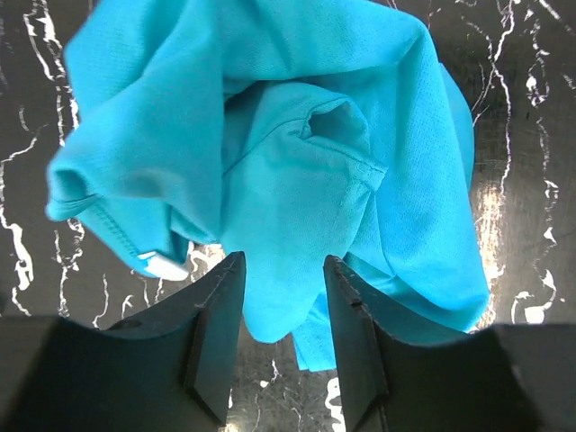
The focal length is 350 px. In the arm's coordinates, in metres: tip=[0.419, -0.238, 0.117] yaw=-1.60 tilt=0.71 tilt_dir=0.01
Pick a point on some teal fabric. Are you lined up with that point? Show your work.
Teal fabric: at (281, 130)
Spot straight below the gripper: (288, 241)
Gap right in the image ≈ -0.005 m
Gap up in the image ≈ 0.058 m
Image right, in the arm's axes = (cos(yaw), sin(yaw)) = (cos(-1.60), sin(-1.60)) = (-0.029, -1.000)
Image up, in the arm's axes = (-sin(yaw), cos(yaw)) = (1.000, -0.029)
Move = gap right · image right + gap up · image up = -0.005 · (-0.029, -1.000) + 0.058 · (1.000, -0.029) = (0.058, 0.003) m
Goal = tip + move = (0.419, -0.238) + (0.058, 0.003) = (0.477, -0.235) m
Length of the move = √(0.058² + 0.003²) = 0.058 m
Lined up (within 0.02 m)? 0.058 ≥ 0.02, so no
